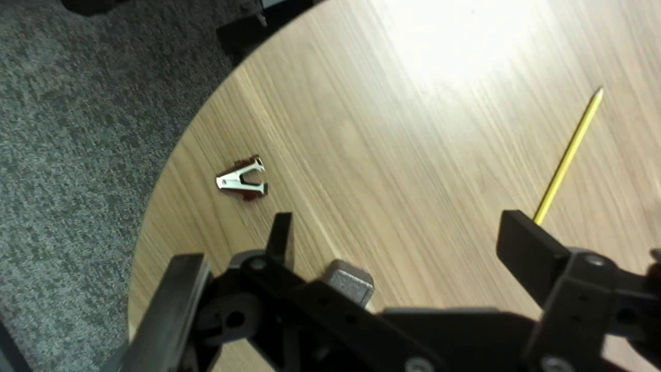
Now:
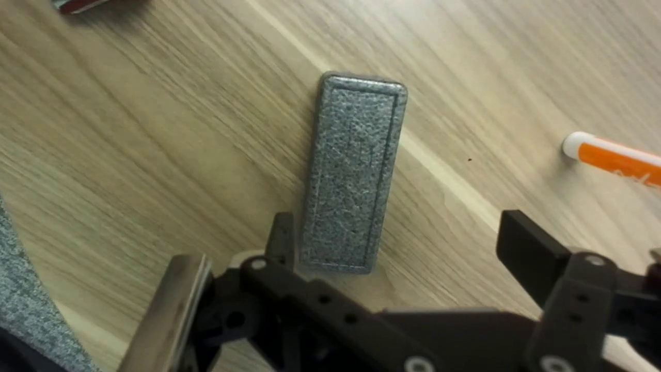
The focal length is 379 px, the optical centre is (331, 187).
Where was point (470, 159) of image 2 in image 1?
hidden
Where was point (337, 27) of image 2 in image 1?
[353, 239]
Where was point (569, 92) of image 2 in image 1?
hidden
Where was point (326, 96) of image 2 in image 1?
[335, 276]
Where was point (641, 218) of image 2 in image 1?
out of view
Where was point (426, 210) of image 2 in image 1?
hidden
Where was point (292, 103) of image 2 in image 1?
[316, 266]
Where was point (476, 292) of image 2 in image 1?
out of view
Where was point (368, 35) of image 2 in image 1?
[368, 248]
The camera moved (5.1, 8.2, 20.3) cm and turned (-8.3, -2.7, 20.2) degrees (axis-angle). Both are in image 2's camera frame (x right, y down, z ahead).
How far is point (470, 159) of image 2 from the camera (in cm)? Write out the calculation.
Match in image 1: hidden, so can't triangulate
Estimated depth ~ 27.0 cm
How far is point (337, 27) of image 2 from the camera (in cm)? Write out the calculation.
Match in image 1: (353, 239)
Lens distortion: small
Corrected for the turn = (353, 239) rotated by (8.3, 2.7, -20.2) degrees = (377, 171)
Disparity in y = 171 - 27 = 144 px
Pixels from centre = 171 - 187 = -16 px
Depth = (focal length * move down - pixels from centre * move ahead) / disparity = (379 * 8.2 - (-16) * 20.3) / 144 = (3107.8 - (-324.8)) / 144 = 3432.6 / 144 = 23.8 cm
